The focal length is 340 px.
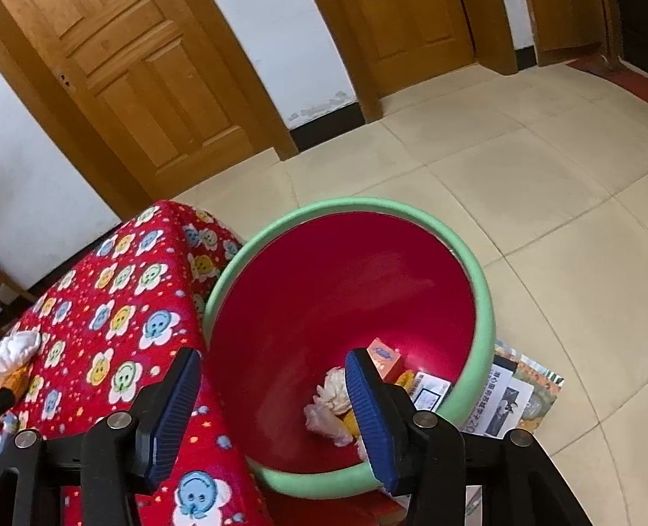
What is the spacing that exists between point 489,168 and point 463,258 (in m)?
1.005

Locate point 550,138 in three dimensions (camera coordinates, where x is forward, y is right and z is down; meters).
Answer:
(1.021, 0.893, -0.471)

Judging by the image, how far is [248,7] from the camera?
1.021 metres

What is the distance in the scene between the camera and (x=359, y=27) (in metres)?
1.352

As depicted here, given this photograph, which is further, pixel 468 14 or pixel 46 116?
pixel 468 14

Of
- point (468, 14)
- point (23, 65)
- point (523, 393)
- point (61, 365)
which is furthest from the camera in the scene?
point (468, 14)

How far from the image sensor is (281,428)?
0.349m

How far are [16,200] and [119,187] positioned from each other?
0.655m

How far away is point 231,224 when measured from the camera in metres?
1.352

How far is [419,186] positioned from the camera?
110.4cm

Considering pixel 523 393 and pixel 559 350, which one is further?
pixel 559 350

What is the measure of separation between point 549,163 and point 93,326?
129.9 cm

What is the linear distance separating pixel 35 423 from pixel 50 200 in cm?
166.0

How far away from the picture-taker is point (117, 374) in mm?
221

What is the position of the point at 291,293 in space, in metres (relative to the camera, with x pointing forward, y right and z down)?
(0.359, -0.034, 0.032)

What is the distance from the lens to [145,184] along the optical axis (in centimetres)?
163.8

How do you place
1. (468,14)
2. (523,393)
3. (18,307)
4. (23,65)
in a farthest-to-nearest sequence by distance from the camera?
(18,307) → (468,14) → (23,65) → (523,393)

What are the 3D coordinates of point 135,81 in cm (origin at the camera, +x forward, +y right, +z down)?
(125.8, -87.2, -88.9)

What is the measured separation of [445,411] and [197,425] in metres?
0.143

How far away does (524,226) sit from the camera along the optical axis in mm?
842

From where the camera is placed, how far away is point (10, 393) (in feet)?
0.545

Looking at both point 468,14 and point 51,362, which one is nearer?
point 51,362

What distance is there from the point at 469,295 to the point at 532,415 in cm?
25.2
